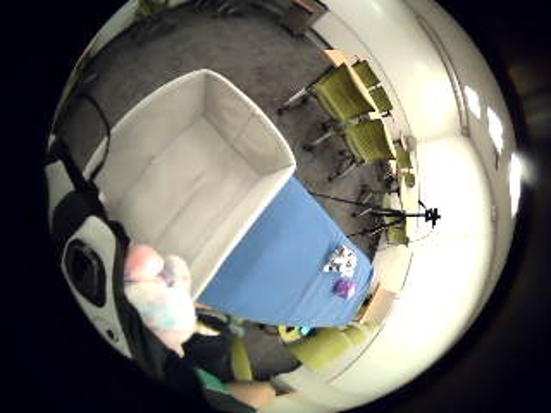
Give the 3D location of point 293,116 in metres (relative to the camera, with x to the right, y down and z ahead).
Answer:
(0.160, -0.959, 1.342)

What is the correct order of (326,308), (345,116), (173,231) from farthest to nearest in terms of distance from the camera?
1. (345,116)
2. (326,308)
3. (173,231)

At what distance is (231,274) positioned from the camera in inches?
11.58

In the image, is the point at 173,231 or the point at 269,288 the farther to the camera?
the point at 269,288

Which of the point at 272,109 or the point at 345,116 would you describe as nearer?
the point at 345,116

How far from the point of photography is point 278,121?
4.065 feet

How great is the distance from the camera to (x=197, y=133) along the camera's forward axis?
258 mm

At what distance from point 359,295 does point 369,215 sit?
1.892 meters

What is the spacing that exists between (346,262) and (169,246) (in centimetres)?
58.7

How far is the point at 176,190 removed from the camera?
0.773 feet

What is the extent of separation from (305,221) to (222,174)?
28.3 cm

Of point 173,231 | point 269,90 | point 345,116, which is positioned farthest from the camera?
point 269,90

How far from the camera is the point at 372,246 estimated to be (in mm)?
2159

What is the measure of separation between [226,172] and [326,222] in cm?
37.1

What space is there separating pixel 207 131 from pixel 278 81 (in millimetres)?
1603

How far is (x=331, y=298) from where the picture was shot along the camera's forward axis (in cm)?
48.6

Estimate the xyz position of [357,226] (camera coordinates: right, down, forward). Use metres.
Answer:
(1.249, 0.446, 1.879)

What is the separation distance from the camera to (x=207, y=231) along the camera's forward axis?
10.00 inches

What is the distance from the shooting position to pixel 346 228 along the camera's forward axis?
1741 mm

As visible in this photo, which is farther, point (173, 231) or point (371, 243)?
point (371, 243)

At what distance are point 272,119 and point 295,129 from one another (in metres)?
0.280

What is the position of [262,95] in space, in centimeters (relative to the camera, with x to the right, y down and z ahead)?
(-18.0, -108.6, 112.5)

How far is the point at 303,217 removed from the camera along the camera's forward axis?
1.352ft
